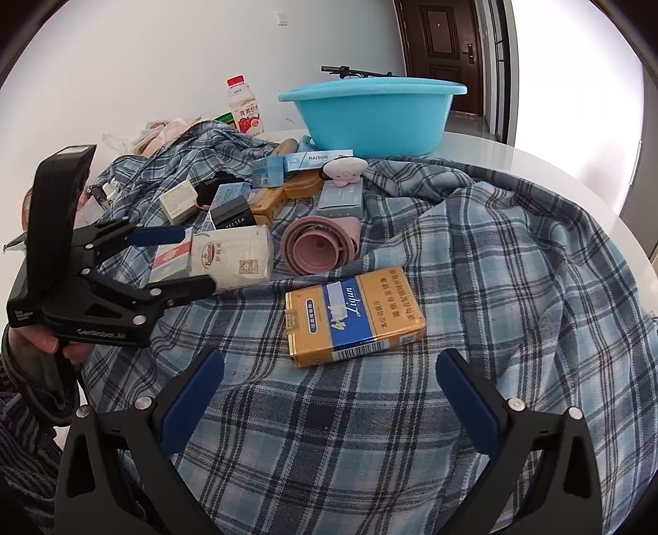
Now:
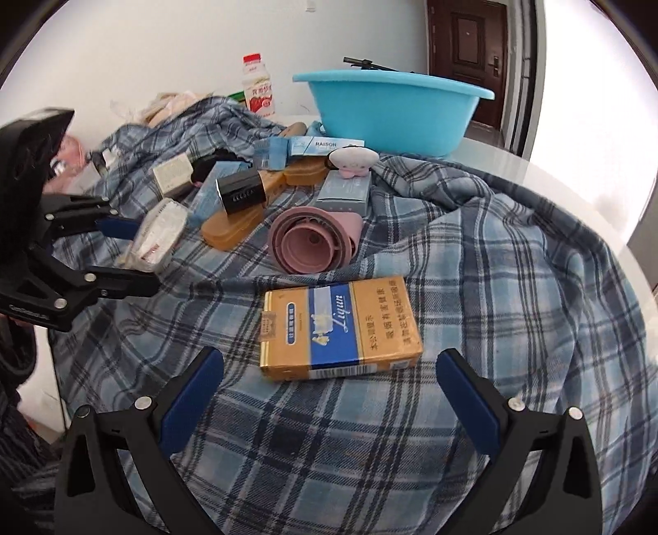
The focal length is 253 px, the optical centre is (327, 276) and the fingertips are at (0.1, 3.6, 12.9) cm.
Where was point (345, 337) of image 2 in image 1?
[358, 320]
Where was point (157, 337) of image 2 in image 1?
[188, 349]
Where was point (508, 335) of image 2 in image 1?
[501, 304]
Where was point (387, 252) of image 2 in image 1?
[384, 247]
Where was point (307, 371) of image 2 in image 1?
[330, 353]
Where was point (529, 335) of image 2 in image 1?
[519, 302]
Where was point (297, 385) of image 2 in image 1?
[323, 368]
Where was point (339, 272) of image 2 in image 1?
[345, 268]
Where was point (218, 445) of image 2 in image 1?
[259, 432]
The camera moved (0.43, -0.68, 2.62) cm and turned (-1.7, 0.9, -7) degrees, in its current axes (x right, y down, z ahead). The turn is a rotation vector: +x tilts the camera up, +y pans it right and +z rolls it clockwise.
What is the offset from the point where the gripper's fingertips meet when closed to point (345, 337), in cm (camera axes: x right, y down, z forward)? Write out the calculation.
Same point in image 1: (358, 320)
Lens distortion: small
With the camera's turn undone = (358, 320) rotated by (1.7, -0.9, 7) degrees = (349, 315)
Parallax in y = 315 − 337 = -22 px
Pixels from centre = 315 − 276 = 39 px
Depth = (focal length × move down − pixels from centre × move ahead) / parallax = (253 × (-0.68) − 39 × 2.62) / (-22) = (-172.04 − 102.18) / (-22) = -274.22 / (-22) = 12.5 cm
Right of the camera = (x − centre x) × depth / focal length = (345 − 327) × 12.5 / 253 = 0.9 cm
Down from the camera = (y − centre y) × depth / focal length = (337 − 276) × 12.5 / 253 = 3.0 cm
Offset = (right, down, depth) − fingertips = (0.9, 3.0, 12.5) − (0.1, 3.6, 12.9) = (0.8, -0.6, -0.4) cm
Between the fingers? yes
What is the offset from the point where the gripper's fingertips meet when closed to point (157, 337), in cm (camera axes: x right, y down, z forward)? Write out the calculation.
Same point in image 1: (188, 349)
Lens distortion: too large to triangulate
Estimated depth ≈ 16.2 cm
Right of the camera ≈ -13.3 cm
Down from the camera ≈ 4.8 cm
Offset = (right, down, depth) − fingertips = (-13.3, 4.8, 16.2) − (0.1, 3.6, 12.9) = (-13.4, 1.2, 3.3) cm
Between the fingers? no
